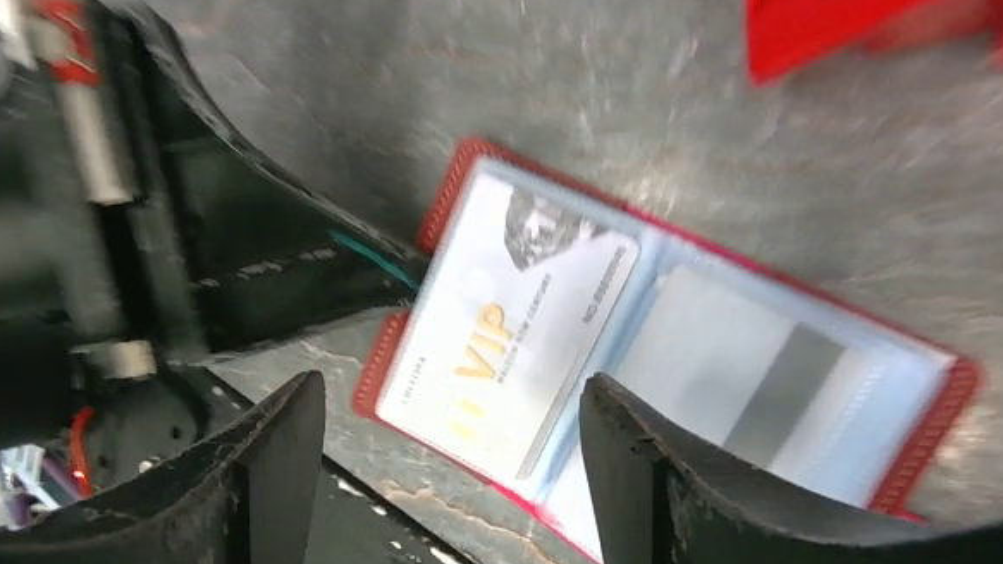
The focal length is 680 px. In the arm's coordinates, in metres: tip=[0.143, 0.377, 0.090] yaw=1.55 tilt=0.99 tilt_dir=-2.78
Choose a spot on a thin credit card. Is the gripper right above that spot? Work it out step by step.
Thin credit card: at (525, 281)
Spot straight below the gripper: (559, 366)
Offset right in the picture ≈ -0.009 m
Offset up in the picture ≈ 0.026 m
Picture right, in the arm's axes = (cos(yaw), sin(yaw)) = (cos(1.55), sin(1.55)) = (0.021, 1.000)
Picture up, in the arm's axes = (-sin(yaw), cos(yaw)) = (-1.000, 0.021)
Move = offset right × picture right + offset up × picture up = -0.009 × (0.021, 1.000) + 0.026 × (-1.000, 0.021) = (-0.026, -0.008) m
Goal = tip + move = (0.143, 0.377) + (-0.026, -0.008) = (0.117, 0.369) m
Length of the move = √((-0.026)² + (-0.008)²) = 0.027 m
Lined up (within 0.02 m)? 0.027 ≥ 0.02, so no
